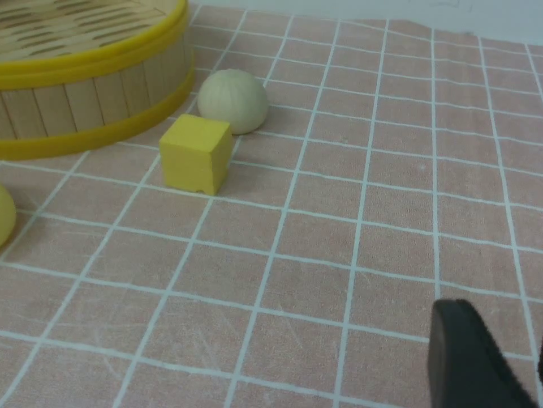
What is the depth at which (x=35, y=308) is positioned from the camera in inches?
10.95

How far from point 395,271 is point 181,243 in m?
0.124

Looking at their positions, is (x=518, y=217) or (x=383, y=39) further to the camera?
(x=383, y=39)

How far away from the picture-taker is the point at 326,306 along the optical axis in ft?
0.874

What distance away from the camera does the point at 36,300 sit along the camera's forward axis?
282 mm

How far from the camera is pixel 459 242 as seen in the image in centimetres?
30.4

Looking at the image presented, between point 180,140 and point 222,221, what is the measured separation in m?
0.056

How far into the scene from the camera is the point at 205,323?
0.264 meters

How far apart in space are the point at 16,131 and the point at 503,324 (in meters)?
0.326

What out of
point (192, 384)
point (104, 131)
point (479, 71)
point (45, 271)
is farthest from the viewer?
point (479, 71)

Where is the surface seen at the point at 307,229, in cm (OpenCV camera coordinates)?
(2.2, 1.5, 30.9)

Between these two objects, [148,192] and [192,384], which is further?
[148,192]

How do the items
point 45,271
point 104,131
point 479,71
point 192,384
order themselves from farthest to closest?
point 479,71
point 104,131
point 45,271
point 192,384

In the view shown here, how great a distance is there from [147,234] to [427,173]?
0.191 metres

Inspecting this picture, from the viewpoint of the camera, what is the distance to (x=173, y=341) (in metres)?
0.258

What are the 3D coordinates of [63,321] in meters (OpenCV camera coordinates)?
(-0.107, 0.060, 0.271)

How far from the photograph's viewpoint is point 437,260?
29.3cm

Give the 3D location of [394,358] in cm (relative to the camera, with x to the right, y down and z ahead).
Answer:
(6.0, 7.5, 24.5)

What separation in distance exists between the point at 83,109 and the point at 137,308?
156 mm

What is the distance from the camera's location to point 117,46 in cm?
34.8

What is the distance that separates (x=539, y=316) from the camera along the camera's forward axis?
0.265 m

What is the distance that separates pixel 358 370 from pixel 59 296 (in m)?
0.163

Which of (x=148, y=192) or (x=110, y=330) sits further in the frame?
(x=148, y=192)
